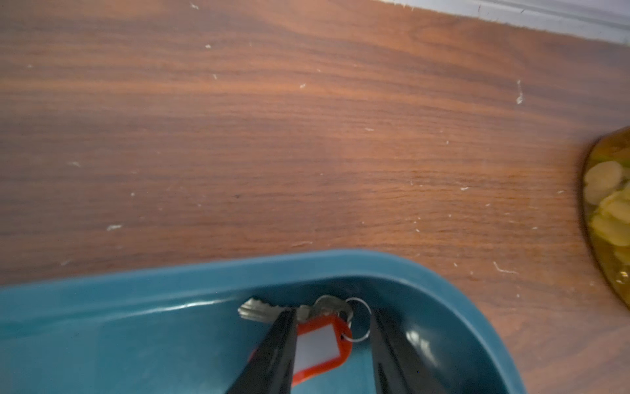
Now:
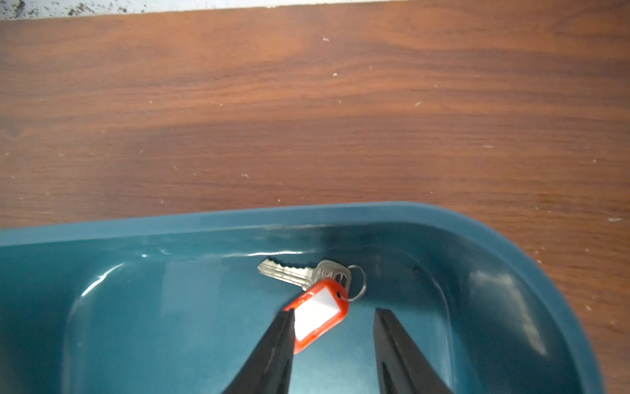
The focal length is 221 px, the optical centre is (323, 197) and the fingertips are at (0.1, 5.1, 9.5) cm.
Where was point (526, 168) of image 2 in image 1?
[400, 149]
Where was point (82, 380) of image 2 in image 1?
out of view
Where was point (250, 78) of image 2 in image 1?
[83, 36]
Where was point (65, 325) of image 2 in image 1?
out of view
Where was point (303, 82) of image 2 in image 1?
[165, 50]
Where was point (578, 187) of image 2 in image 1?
[439, 164]
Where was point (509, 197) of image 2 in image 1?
[389, 174]
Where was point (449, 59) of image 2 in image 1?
[330, 47]
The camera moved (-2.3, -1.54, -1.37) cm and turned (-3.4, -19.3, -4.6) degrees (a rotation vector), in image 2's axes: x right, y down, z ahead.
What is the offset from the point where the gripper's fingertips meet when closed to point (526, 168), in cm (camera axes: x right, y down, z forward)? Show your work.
Same point in image 1: (400, 149)
Lens distortion: small
With the camera's turn undone = (400, 149) rotated by (3.4, 19.3, 4.6) degrees = (507, 134)
Disparity in y = 134 - 168 = -34 px
Pixels from centre = 134 - 197 = -63 px
Depth = (focal length * move down - pixels from centre * move ahead) / disparity = (221 * (-1.54) - (-63) * (-1.37)) / (-34) = (-340.34 - 86.31) / (-34) = -426.65 / (-34) = 12.5 cm
Right of the camera = (x - centre x) * depth / focal length = (526 - 323) * 12.5 / 221 = 11.5 cm
Down from the camera = (y - centre y) * depth / focal length = (168 - 197) * 12.5 / 221 = -1.6 cm
Offset = (right, down, depth) - fingertips = (11.5, -1.6, 12.5) - (0.1, 5.1, 9.5) = (11.4, -6.7, 3.0) cm
Between the fingers? no
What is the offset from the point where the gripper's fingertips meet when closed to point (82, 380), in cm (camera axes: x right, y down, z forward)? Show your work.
Same point in image 1: out of view, so can't triangulate
Estimated depth ~ 12.9 cm
Right of the camera ~ -14.1 cm
Down from the camera ~ 9.9 cm
Offset = (right, down, depth) - fingertips = (-14.1, 9.9, 12.9) - (0.1, 5.1, 9.5) = (-14.2, 4.8, 3.4) cm
Between the fingers? no
